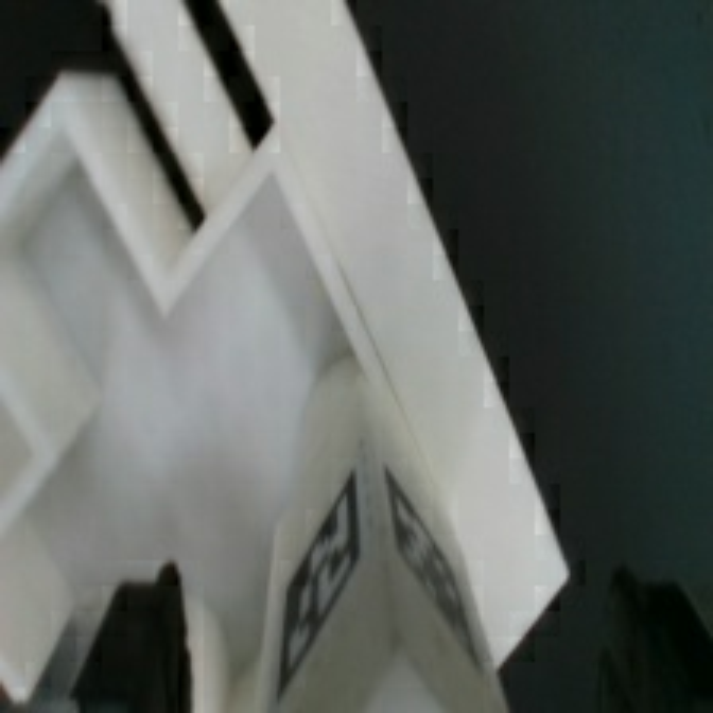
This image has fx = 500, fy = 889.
[request] Could you estimate how far the surface at <265, 265> is from the camera?
[reply] 13.9 centimeters
[request] whats closer to the camera the surface at <23, 326> or the surface at <198, 635>
[reply] the surface at <23, 326>
[request] camera to the surface at <294, 450> distance pls
[reply] 14.7 centimeters
[request] which of the surface at <654, 600> and the surface at <424, 529> does the camera see from farther away
[reply] the surface at <424, 529>
[request] Report the depth value at the surface at <428, 243>.
[reply] 11.5 centimeters
[request] distance the surface at <23, 326> and the surface at <428, 243>
[reply] 9.9 centimeters
[request] How much distance lies between the surface at <654, 600> and the surface at <265, 265>, point to point?
[reply] 10.1 centimeters
[request] Could you tell me how far apart the surface at <294, 450> and the surface at <198, 635> really are?
[reply] 4.0 centimeters
